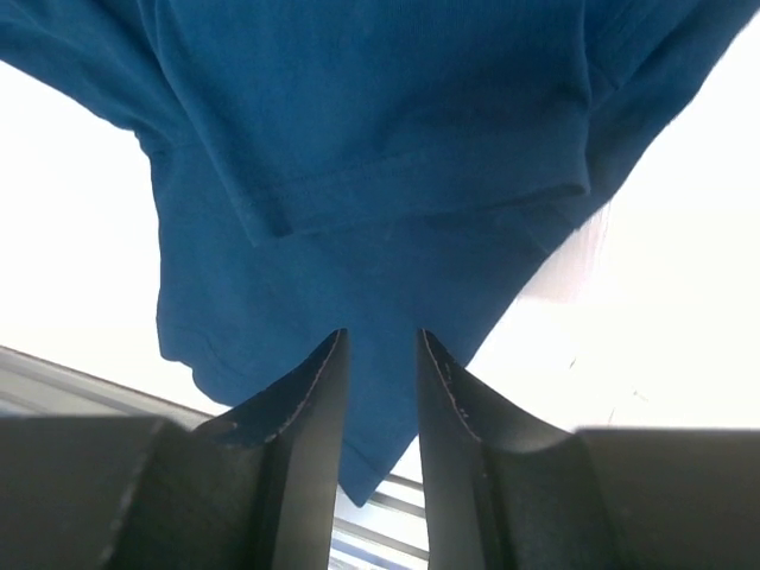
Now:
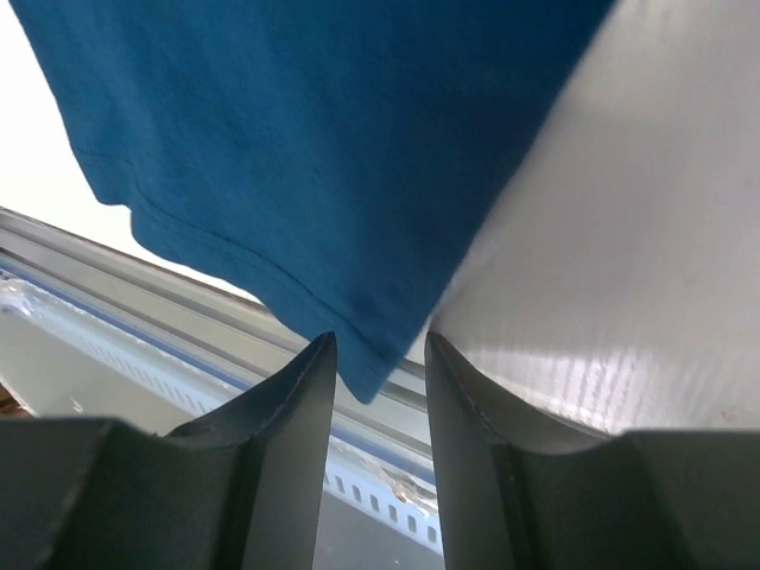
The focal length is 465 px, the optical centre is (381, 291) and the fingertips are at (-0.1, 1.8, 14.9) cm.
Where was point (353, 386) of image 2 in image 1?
[351, 493]
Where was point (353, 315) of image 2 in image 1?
[358, 442]
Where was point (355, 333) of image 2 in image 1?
[358, 454]
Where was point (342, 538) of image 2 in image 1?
out of view
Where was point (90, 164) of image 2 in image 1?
[169, 333]
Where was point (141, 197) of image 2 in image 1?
[217, 361]
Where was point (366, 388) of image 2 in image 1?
[361, 493]
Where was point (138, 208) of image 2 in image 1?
[208, 367]
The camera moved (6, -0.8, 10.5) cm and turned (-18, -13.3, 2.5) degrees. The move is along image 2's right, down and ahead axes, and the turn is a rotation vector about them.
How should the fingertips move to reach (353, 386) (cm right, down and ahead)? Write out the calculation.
Same point in image 1: (351, 493)
Lens distortion: small
Without the rotation = (351, 493) rotated by (18, 13.3, -2.5) degrees = (464, 335)
Disparity in x = 464 − 353 = 111 px
Pixels from centre = 464 − 381 = 83 px
Depth = (focal length × move right − pixels from centre × move ahead) / disparity = (465 × 6 − 83 × 10.5) / 111 = (2790 − 871.5) / 111 = 1918.5 / 111 = 17.3 cm
Right of the camera = (x − centre x) × depth / focal length = (353 − 381) × 17.3 / 465 = -1.0 cm
Down from the camera = (y − centre y) × depth / focal length = (386 − 291) × 17.3 / 465 = 3.5 cm
Offset = (right, down, depth) − fingertips = (-1.0, 3.5, 17.3) − (-0.1, 1.8, 14.9) = (-0.9, 1.7, 2.4) cm
Between the fingers? no
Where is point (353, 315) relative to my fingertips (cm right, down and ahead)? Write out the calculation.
Same point in image 1: (358, 442)
Lens distortion: small
Without the rotation = (358, 442) rotated by (18, 13.3, -2.5) degrees = (470, 290)
Disparity in x = 470 − 353 = 117 px
Pixels from centre = 470 − 381 = 89 px
Depth = (focal length × move right − pixels from centre × move ahead) / disparity = (465 × 6 − 89 × 10.5) / 117 = (2790 − 934.5) / 117 = 1855.5 / 117 = 15.9 cm
Right of the camera = (x − centre x) × depth / focal length = (353 − 381) × 15.9 / 465 = -1.0 cm
Down from the camera = (y − centre y) × depth / focal length = (315 − 291) × 15.9 / 465 = 0.8 cm
Offset = (right, down, depth) − fingertips = (-1.0, 0.8, 15.9) − (-0.1, 1.8, 14.9) = (-0.9, -1.0, 1.0) cm
Between the fingers? maybe
